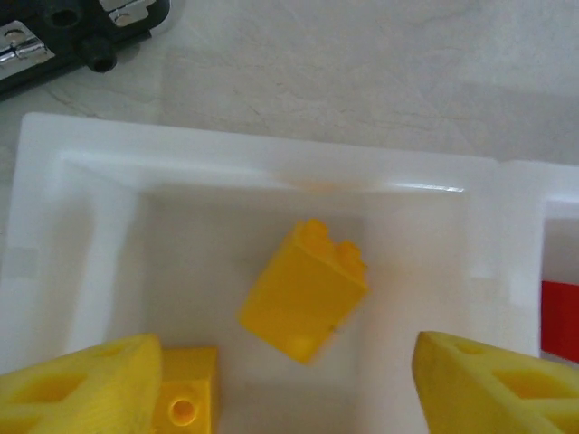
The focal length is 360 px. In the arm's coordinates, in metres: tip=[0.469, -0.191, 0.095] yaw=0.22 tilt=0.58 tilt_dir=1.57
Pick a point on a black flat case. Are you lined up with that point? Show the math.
Black flat case: at (72, 27)
Going straight down, the gripper lands at: (264, 313)
Gap right in the image ≈ -0.071 m
Gap up in the image ≈ 0.106 m
Image right, in the arm's axes = (cos(yaw), sin(yaw)) = (cos(0.22), sin(0.22)) = (0.976, 0.218)
Image up, in the arm's axes = (-sin(yaw), cos(yaw)) = (-0.218, 0.976)
Move = gap right × image right + gap up × image up = -0.071 × (0.976, 0.218) + 0.106 × (-0.218, 0.976) = (-0.092, 0.088) m
Goal = tip + move = (0.469, -0.191) + (-0.092, 0.088) = (0.377, -0.103) m
Distance to move = √((-0.092)² + 0.088²) = 0.127 m
Lined up (within 0.02 m)? 0.127 ≥ 0.02, so no
